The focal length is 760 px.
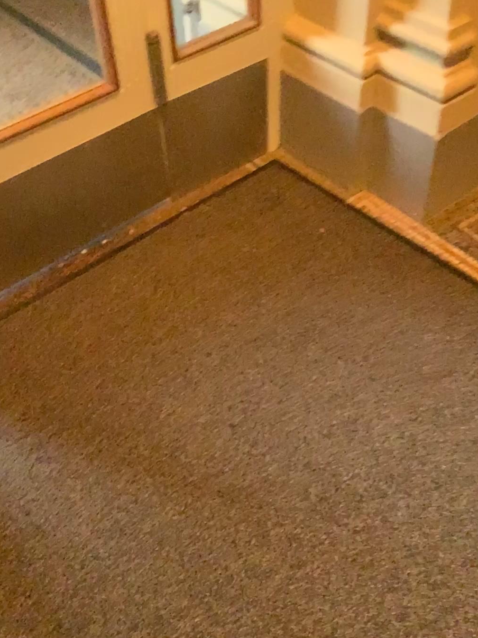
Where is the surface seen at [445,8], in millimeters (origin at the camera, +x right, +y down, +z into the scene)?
(490, -735, 1735)

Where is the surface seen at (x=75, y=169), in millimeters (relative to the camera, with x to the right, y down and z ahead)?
(-410, -377, 1891)

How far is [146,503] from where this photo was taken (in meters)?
1.54

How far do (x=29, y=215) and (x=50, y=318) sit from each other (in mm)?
262

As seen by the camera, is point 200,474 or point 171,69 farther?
point 171,69

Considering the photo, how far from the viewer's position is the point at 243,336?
1842 mm

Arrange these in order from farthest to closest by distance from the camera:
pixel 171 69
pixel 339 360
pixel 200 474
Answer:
1. pixel 171 69
2. pixel 339 360
3. pixel 200 474

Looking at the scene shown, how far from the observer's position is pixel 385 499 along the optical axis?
5.01 feet

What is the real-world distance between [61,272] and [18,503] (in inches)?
26.6

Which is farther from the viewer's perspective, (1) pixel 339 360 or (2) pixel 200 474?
(1) pixel 339 360

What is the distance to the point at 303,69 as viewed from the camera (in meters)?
2.05

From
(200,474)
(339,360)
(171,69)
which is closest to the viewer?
(200,474)

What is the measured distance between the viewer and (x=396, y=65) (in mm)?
1892

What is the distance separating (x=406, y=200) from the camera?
81.8 inches

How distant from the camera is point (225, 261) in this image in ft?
6.64

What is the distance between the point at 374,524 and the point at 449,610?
202 millimetres

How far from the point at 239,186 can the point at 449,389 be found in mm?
909

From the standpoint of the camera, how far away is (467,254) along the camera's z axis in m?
2.02

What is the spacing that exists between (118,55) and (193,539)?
3.67ft

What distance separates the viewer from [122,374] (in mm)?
1775

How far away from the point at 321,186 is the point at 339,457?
3.09ft

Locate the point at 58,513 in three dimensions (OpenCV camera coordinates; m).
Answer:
(-0.36, 0.38, 1.53)
